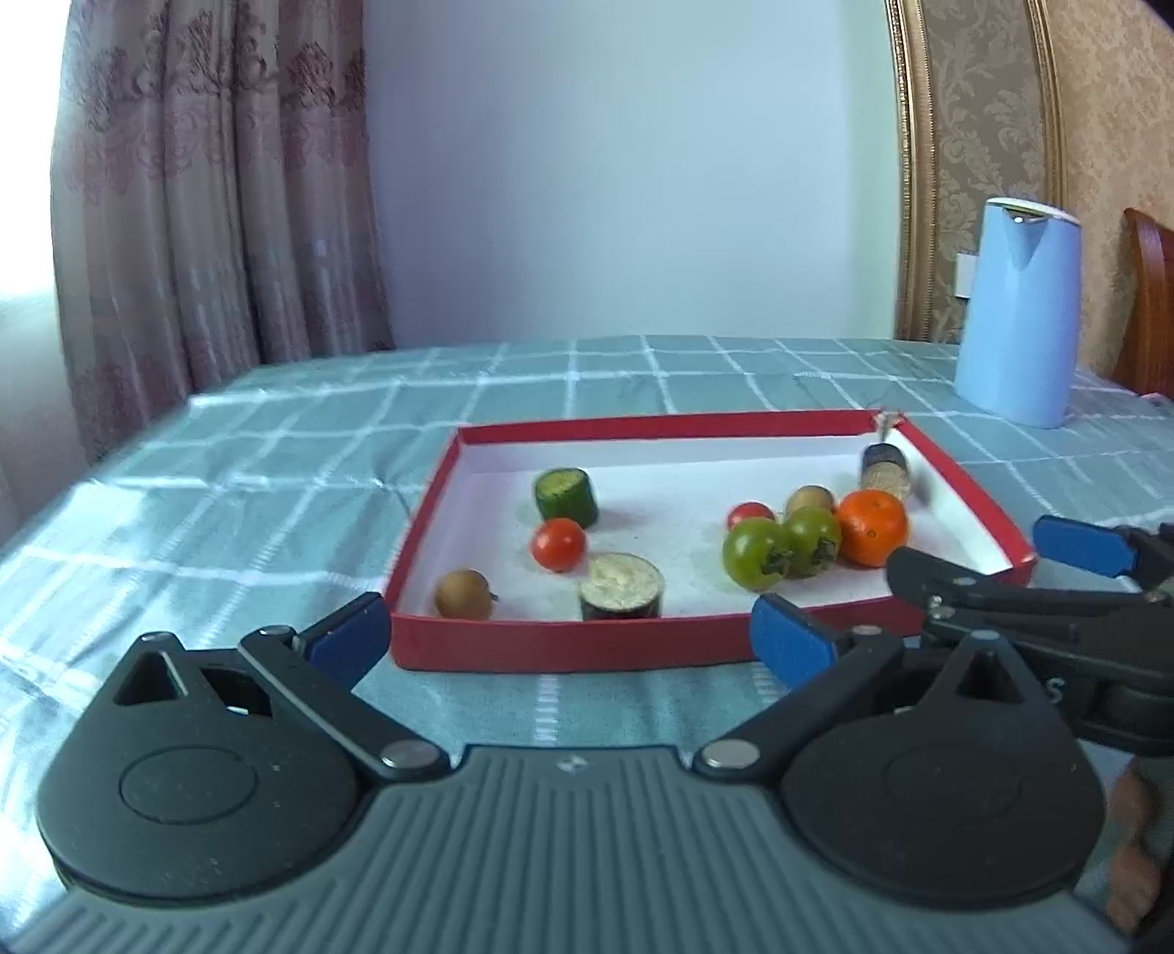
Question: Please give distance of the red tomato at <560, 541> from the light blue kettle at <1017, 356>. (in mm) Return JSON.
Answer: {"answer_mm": 505}

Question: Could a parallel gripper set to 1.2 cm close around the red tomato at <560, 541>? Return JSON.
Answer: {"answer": false}

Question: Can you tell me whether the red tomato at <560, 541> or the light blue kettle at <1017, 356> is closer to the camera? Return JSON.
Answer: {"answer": "red tomato"}

